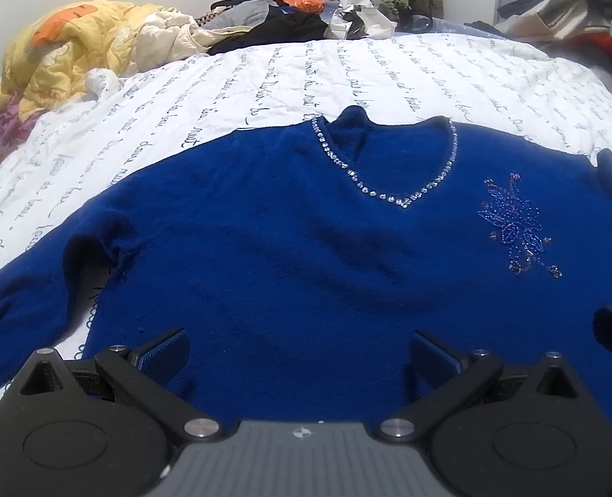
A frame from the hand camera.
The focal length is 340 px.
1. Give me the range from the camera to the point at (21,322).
Around 0.183 meters.
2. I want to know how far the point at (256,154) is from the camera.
The point at (256,154) sits about 0.295 meters away.
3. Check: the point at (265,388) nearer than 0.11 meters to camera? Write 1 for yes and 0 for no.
0
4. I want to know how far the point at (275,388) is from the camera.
0.154 meters, roughly.
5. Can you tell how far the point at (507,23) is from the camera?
It's roughly 1.359 meters from the lens.
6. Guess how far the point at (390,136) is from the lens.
About 0.312 meters from the camera.
